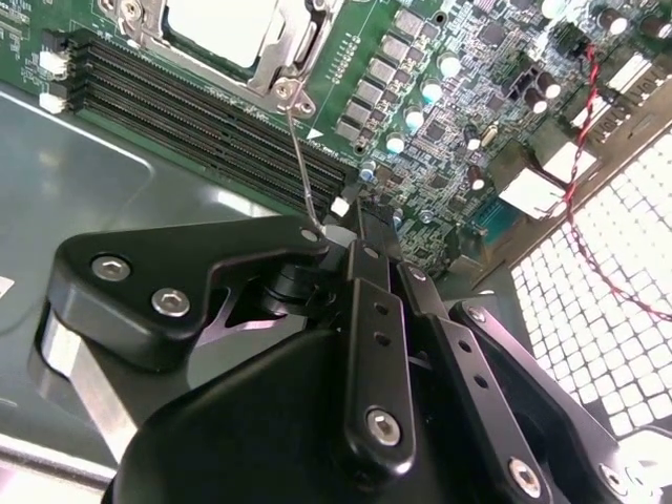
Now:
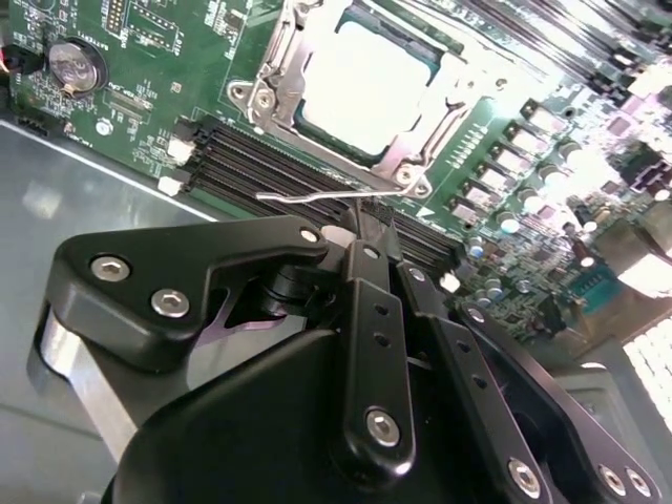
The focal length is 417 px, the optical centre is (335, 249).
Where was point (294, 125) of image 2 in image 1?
[164, 36]
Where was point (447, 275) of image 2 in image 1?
[338, 199]
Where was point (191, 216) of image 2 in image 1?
[84, 139]
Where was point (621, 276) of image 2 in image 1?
[501, 194]
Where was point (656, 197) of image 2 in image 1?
[535, 110]
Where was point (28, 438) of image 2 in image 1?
out of view
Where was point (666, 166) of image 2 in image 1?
[536, 72]
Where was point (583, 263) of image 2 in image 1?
[474, 186]
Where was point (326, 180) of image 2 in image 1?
[210, 99]
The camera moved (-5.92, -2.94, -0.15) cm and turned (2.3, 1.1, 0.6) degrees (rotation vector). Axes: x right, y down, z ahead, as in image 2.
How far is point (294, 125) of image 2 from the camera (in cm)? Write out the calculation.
Match in image 1: (164, 36)
Lens distortion: small
Without the rotation = (164, 36) rotated by (-2.3, -1.1, -0.6) degrees = (156, 57)
Parallax in x = 156 - 294 = -138 px
Pixels from centre = 156 - 335 = -179 px
Depth = (focal length × move right - pixels from centre × move ahead) / parallax = (417 × (-5.92) - (-179) × (-0.15)) / (-138) = (-2468.64 - 26.85) / (-138) = -2495.49 / (-138) = 18.1 cm
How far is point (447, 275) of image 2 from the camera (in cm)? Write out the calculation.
Match in image 1: (338, 199)
Lens distortion: small
Without the rotation = (338, 199) rotated by (-2.3, -1.1, -0.6) degrees = (330, 216)
Parallax in x = 330 - 447 = -117 px
Pixels from centre = 330 - 335 = -5 px
Depth = (focal length × move right - pixels from centre × move ahead) / parallax = (417 × (-5.92) - (-5) × (-0.15)) / (-117) = (-2468.64 - 0.75) / (-117) = -2469.39 / (-117) = 21.1 cm
